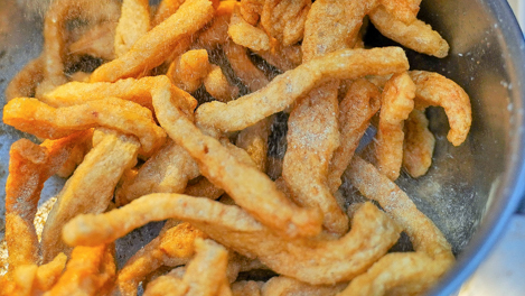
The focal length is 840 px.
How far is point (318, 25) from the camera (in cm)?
29.6
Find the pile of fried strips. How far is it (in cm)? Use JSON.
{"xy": [208, 177], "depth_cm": 27.1}
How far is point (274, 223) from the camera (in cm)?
25.4
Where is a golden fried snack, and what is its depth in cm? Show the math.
Position in the image: (300, 85)
Opposite edges: (199, 123), (401, 49)
Size in pixels = √((401 − 199)² + (123 − 49)²) = 215 px
Physical size ≈ 7.2 cm
Distance from the camera = focal length × physical size / size in pixels = 840 × 7.2 / 215 = 28.1 cm
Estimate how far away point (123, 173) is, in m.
0.289
